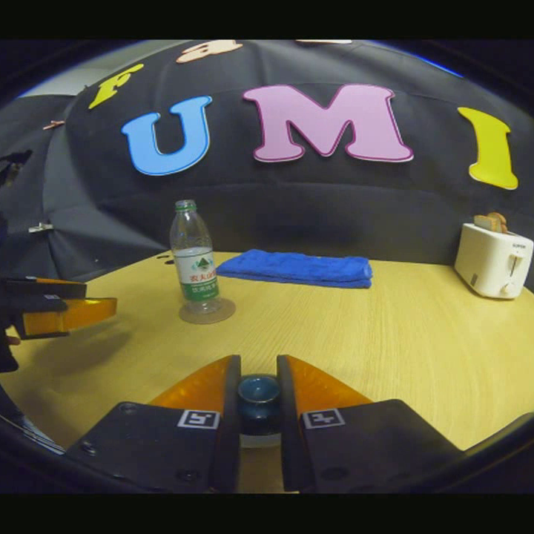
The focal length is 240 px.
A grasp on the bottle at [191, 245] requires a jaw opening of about 2.5 inches.
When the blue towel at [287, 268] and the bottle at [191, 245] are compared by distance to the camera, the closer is the bottle.
